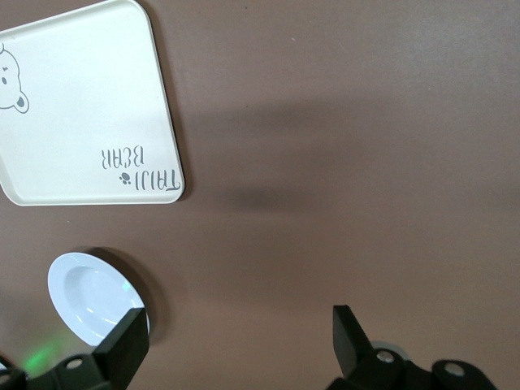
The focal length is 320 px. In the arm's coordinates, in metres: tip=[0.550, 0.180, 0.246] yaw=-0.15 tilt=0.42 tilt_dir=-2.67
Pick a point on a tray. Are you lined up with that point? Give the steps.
Tray: pixel (87, 138)
Where the gripper would land: (319, 178)
Offset right in the image ~ -0.351 m
Offset up in the image ~ 0.034 m
Image right, in the arm's axes = (cos(yaw), sin(yaw)) = (cos(-0.15), sin(-0.15)) = (0.989, -0.149)
Image up, in the arm's axes = (-sin(yaw), cos(yaw)) = (0.149, 0.989)
Move = offset right * image right + offset up * image up = -0.351 * (0.989, -0.149) + 0.034 * (0.149, 0.989) = (-0.342, 0.086) m
Target = tip + move = (0.550, 0.180) + (-0.342, 0.086) = (0.208, 0.266) m
Length of the move = sqrt((-0.342)**2 + 0.086**2) = 0.353 m
Lined up (within 0.02 m)? 0.353 >= 0.02, so no
